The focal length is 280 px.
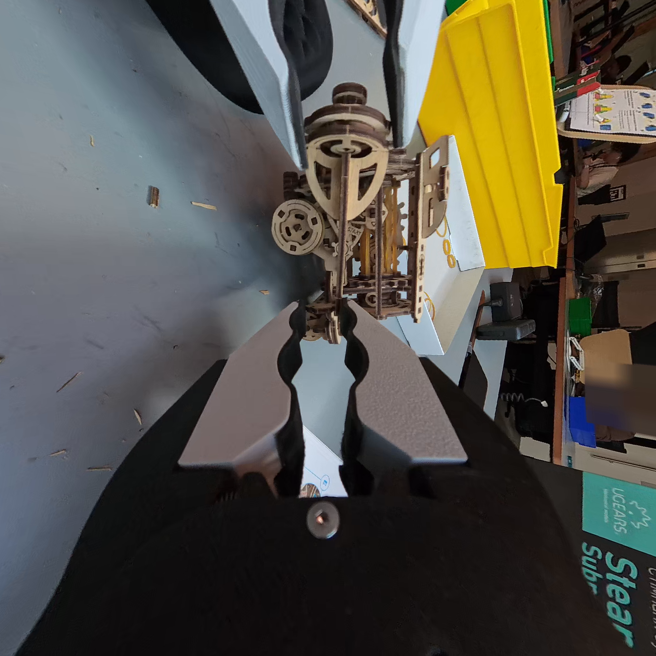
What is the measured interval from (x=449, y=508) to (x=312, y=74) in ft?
0.798

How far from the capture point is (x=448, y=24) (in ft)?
0.803

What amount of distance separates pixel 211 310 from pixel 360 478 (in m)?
0.161

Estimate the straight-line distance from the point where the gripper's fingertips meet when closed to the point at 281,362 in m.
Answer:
0.066

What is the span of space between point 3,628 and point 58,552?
0.072 feet

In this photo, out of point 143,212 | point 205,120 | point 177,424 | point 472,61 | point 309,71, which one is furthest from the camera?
point 472,61

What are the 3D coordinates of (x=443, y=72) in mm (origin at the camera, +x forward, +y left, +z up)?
(272, -115, 252)

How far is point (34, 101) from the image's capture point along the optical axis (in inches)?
4.04

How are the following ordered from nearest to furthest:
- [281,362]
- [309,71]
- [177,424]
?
[177,424]
[281,362]
[309,71]

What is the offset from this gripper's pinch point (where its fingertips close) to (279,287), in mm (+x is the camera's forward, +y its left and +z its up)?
(25, 30, 13)

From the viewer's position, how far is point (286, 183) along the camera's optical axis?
0.138m

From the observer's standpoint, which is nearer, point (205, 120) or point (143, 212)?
point (143, 212)

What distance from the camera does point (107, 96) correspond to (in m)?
0.118

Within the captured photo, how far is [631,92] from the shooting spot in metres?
0.809

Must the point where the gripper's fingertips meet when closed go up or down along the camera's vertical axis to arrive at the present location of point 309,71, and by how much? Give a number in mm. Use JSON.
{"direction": "up", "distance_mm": 155}

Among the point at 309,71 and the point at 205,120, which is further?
the point at 309,71

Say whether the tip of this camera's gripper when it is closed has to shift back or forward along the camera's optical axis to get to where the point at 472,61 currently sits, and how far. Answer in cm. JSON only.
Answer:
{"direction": "forward", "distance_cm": 10.2}

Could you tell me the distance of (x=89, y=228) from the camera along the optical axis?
11.3 cm

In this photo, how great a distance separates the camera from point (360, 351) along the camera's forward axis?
9.9 cm

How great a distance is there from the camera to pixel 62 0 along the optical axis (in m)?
0.108

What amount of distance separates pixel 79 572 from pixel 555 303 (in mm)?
2431

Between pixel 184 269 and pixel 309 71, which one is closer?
pixel 184 269

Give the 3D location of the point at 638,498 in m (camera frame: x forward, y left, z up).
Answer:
(0.180, -0.203, -0.111)

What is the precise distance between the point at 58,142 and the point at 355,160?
116 millimetres

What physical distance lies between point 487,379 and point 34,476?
1.781 ft

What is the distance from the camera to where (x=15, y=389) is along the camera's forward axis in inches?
3.83

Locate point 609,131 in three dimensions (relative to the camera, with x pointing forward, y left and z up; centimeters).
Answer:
(71.8, -73.3, 51.3)
